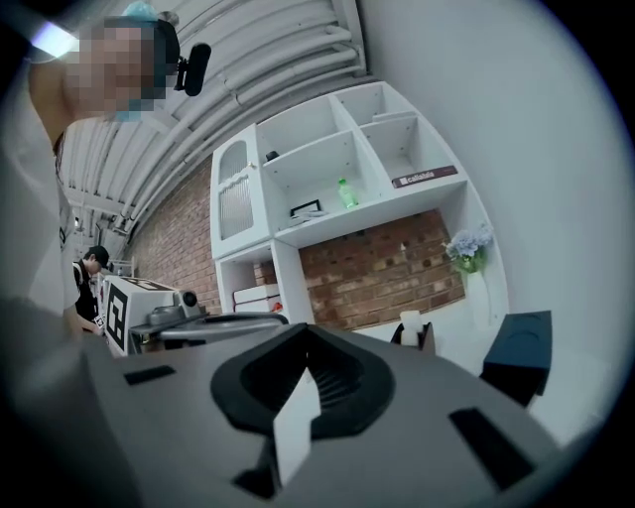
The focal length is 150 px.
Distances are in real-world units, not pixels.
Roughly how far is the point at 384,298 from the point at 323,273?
0.317m

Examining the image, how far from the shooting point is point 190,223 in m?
1.163

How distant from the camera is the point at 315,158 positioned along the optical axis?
578mm

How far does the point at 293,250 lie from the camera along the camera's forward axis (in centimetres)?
64.9

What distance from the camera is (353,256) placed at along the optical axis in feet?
2.330

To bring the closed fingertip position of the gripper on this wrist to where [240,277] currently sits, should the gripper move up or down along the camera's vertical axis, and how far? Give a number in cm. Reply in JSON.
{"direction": "down", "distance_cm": 6.0}

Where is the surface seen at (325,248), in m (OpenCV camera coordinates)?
(0.087, -0.022, 0.758)

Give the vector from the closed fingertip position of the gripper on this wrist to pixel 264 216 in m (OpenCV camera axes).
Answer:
(-0.146, -0.178, 0.392)

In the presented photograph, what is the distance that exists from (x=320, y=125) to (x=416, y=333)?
1.022m

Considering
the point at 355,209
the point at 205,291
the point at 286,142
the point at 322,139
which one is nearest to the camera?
the point at 355,209

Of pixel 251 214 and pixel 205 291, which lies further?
pixel 205 291

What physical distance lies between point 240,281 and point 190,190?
1360 mm

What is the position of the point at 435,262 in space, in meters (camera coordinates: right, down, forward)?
(0.595, 0.045, 0.584)

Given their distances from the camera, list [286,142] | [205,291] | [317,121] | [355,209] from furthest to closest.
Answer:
[205,291], [286,142], [317,121], [355,209]

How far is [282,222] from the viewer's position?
2.014ft

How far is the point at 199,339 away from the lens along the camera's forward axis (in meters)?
0.088

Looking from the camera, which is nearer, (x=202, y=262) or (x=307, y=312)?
(x=307, y=312)

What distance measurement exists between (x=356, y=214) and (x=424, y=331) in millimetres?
408

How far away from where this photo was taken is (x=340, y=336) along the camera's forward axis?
0.292 feet

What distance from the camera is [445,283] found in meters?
0.555

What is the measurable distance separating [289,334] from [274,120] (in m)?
0.908

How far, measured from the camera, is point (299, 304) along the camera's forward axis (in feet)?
1.800

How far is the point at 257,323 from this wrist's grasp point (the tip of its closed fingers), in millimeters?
33

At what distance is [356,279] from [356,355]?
2.184 ft

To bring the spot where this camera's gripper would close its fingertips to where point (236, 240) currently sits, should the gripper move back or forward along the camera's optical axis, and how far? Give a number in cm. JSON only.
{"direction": "forward", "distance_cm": 42.3}

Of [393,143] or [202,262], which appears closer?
[393,143]

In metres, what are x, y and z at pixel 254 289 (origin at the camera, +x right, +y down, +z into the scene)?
(-0.207, 0.138, 0.544)
